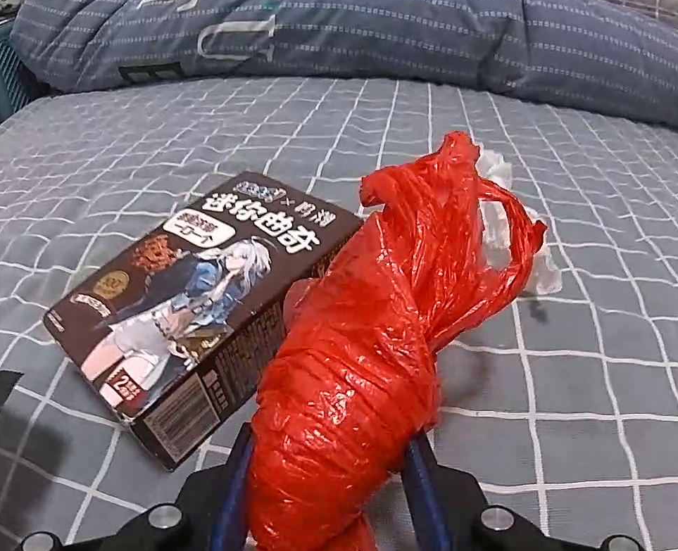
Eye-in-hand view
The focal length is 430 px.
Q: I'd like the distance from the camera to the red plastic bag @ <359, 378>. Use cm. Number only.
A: 9.8
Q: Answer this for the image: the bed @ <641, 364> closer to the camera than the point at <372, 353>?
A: no
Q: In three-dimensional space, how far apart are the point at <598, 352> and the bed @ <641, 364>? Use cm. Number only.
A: 2.9
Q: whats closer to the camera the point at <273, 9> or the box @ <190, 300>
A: box @ <190, 300>
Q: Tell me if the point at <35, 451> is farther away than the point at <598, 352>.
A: no
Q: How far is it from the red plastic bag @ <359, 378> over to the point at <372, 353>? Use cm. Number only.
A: 0.7
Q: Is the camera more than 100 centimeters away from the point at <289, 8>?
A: no
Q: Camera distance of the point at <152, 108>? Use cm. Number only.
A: 61.2
